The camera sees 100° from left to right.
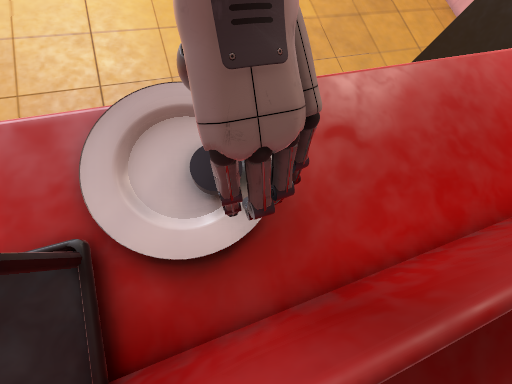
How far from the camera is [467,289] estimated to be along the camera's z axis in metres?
0.161

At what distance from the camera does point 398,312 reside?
159 millimetres

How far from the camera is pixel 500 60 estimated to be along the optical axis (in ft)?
1.397

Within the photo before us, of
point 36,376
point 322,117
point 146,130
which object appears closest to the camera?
point 36,376

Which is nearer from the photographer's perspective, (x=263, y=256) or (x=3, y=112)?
(x=263, y=256)

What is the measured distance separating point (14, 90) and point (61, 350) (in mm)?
1639

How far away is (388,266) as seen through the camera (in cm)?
27.4

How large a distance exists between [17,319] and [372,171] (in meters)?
0.421

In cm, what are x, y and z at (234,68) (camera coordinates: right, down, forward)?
(-1.0, -5.8, 10.2)

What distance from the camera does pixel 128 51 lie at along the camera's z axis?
1.335m

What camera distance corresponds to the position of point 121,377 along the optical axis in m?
0.198

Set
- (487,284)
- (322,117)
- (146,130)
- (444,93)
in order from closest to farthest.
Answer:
(487,284)
(146,130)
(322,117)
(444,93)

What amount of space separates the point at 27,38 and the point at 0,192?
1.723m

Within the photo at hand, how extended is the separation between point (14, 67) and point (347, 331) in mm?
1916

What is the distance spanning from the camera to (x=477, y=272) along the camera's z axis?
0.598 ft

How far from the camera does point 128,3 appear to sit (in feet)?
4.695

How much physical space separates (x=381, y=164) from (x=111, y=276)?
36.7 cm

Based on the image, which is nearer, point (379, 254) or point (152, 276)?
point (152, 276)

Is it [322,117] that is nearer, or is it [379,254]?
[379,254]

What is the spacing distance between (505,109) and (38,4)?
88.61 inches

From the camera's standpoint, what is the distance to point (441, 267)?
8.54 inches

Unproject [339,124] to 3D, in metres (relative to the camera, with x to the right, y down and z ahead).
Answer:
(0.124, -0.101, 0.320)

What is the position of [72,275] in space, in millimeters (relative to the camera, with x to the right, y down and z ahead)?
(-176, 80, 205)
